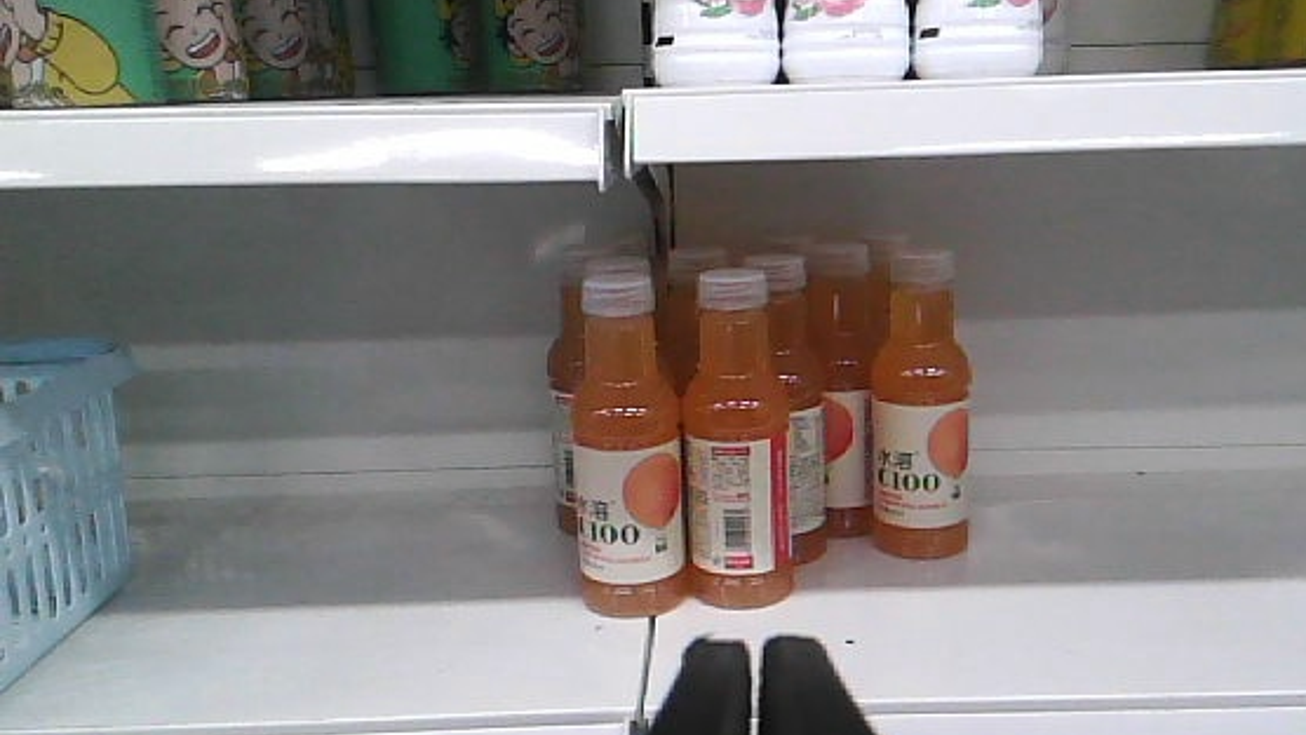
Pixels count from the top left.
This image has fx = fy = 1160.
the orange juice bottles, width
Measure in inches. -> Around 2.3 inches.
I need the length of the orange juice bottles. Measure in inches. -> Around 7.8 inches.
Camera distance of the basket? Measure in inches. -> Around 25.2 inches.
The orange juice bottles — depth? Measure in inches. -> Around 25.8 inches.
